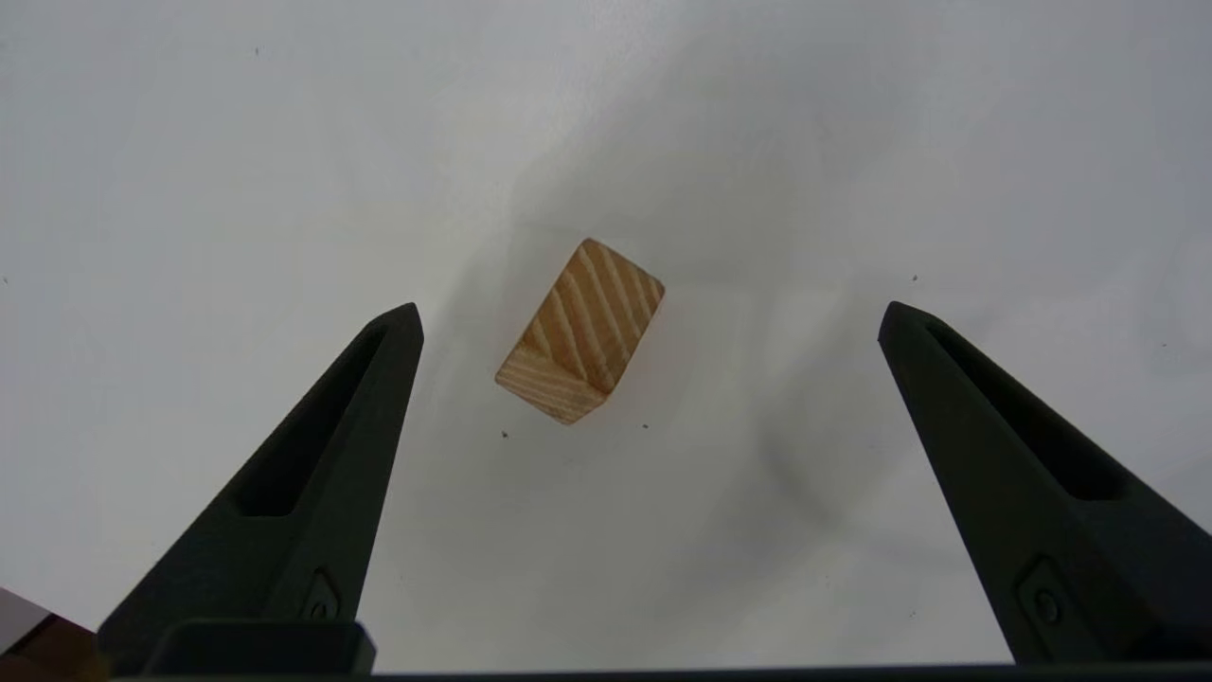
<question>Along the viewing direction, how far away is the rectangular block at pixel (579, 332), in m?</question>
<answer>0.145m</answer>
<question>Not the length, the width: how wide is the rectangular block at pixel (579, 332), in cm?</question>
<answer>2.5cm</answer>
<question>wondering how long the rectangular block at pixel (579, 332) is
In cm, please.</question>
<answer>4.7cm</answer>
